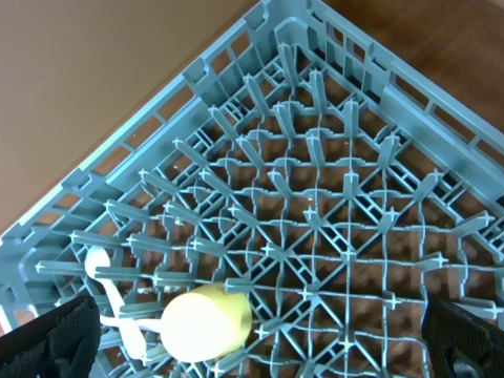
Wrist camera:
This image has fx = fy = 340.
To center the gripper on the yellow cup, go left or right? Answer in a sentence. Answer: For the yellow cup, it's left.
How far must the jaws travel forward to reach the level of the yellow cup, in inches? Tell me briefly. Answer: Approximately 5.8 inches.
